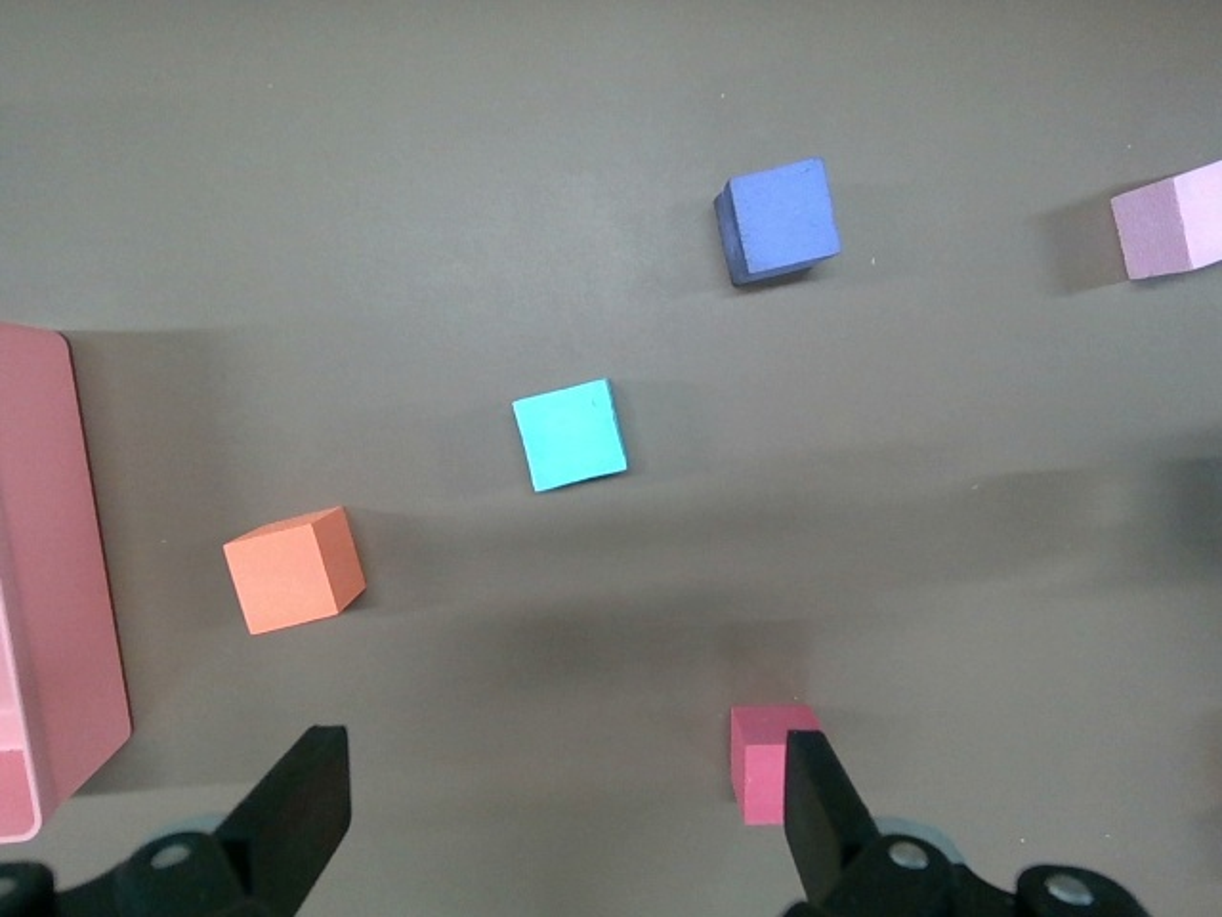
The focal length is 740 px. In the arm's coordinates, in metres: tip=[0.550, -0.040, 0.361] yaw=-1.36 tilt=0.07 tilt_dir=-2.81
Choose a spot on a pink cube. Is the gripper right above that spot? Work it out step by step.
Pink cube: at (757, 726)
Spot straight below the gripper: (598, 471)
Gap right in the image ≈ 0.108 m
Gap up in the image ≈ -0.182 m
Image right, in the arm's axes = (cos(yaw), sin(yaw)) = (cos(-1.36), sin(-1.36)) = (0.209, -0.978)
Image up, in the arm's axes = (-sin(yaw), cos(yaw)) = (0.978, 0.209)
Move = gap right × image right + gap up × image up = 0.108 × (0.209, -0.978) + (-0.182) × (0.978, 0.209) = (-0.155, -0.144) m
Target = tip + move = (0.550, -0.040) + (-0.155, -0.144) = (0.395, -0.184) m
Distance to move = √((-0.155)² + (-0.144)²) = 0.212 m
Lined up (within 0.02 m)? 0.212 ≥ 0.02, so no
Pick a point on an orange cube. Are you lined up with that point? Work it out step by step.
Orange cube: at (294, 568)
Spot straight below the gripper: (598, 471)
Gap right in the image ≈ -0.194 m
Gap up in the image ≈ -0.046 m
Image right, in the arm's axes = (cos(yaw), sin(yaw)) = (cos(-1.36), sin(-1.36)) = (0.209, -0.978)
Image up, in the arm's axes = (-sin(yaw), cos(yaw)) = (0.978, 0.209)
Move = gap right × image right + gap up × image up = -0.194 × (0.209, -0.978) + (-0.046) × (0.978, 0.209) = (-0.086, 0.180) m
Target = tip + move = (0.550, -0.040) + (-0.086, 0.180) = (0.464, 0.140) m
Distance to move = √((-0.086)² + 0.180²) = 0.199 m
Lined up (within 0.02 m)? 0.199 ≥ 0.02, so no
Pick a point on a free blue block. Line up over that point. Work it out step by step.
Free blue block: at (774, 211)
Spot straight below the gripper: (598, 471)
Gap right in the image ≈ 0.114 m
Gap up in the image ≈ 0.168 m
Image right, in the arm's axes = (cos(yaw), sin(yaw)) = (cos(-1.36), sin(-1.36)) = (0.209, -0.978)
Image up, in the arm's axes = (-sin(yaw), cos(yaw)) = (0.978, 0.209)
Move = gap right × image right + gap up × image up = 0.114 × (0.209, -0.978) + 0.168 × (0.978, 0.209) = (0.188, -0.076) m
Target = tip + move = (0.550, -0.040) + (0.188, -0.076) = (0.738, -0.116) m
Distance to move = √(0.188² + (-0.076)²) = 0.203 m
Lined up to begin with (within 0.02 m)? 0.203 ≥ 0.02, so no
